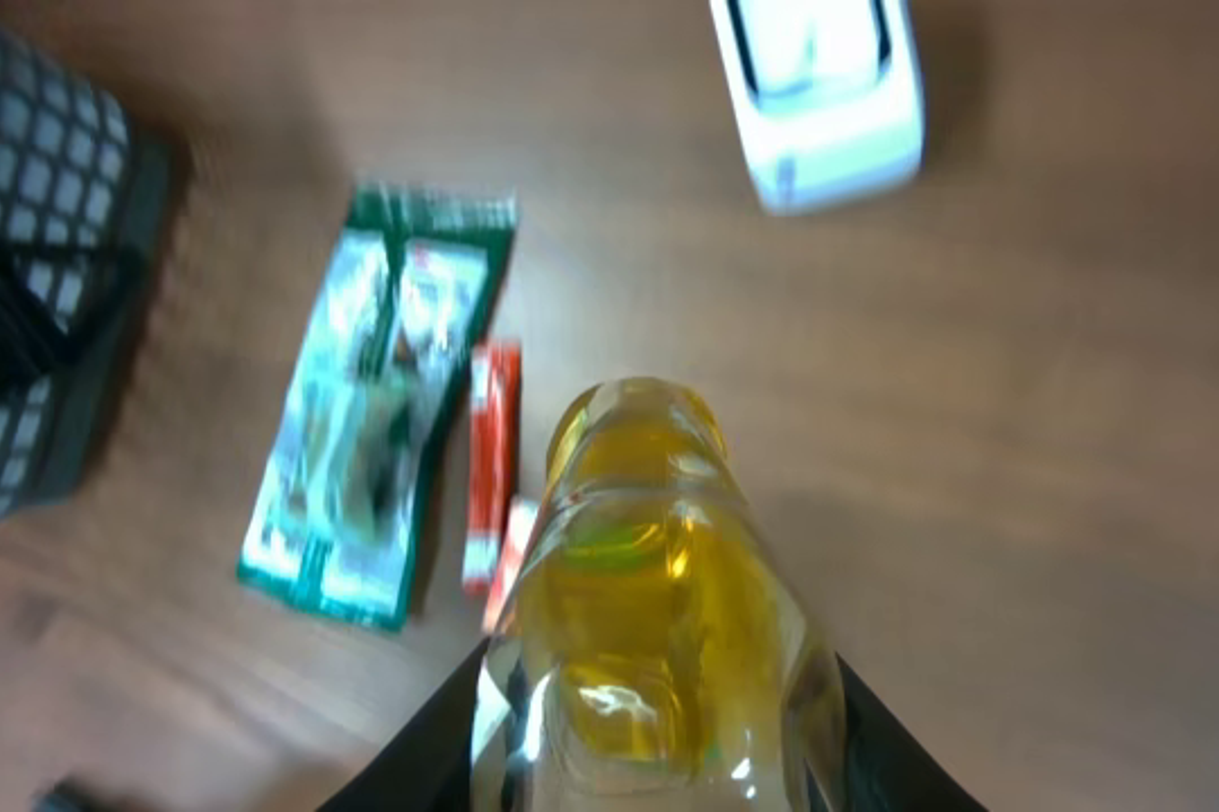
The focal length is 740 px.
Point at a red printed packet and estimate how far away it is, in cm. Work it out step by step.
Location: (495, 357)
Opposite edges: (484, 592), (498, 342)
Size in pixels = √((498 - 484)² + (592 - 342)²) = 250 px
Actual size ≈ 15.9 cm
Distance = focal length · actual size / size in pixels = 740 · 15.9 / 250 = 47.1 cm
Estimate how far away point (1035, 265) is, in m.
0.38
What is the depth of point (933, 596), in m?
0.38
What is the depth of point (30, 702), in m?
0.58
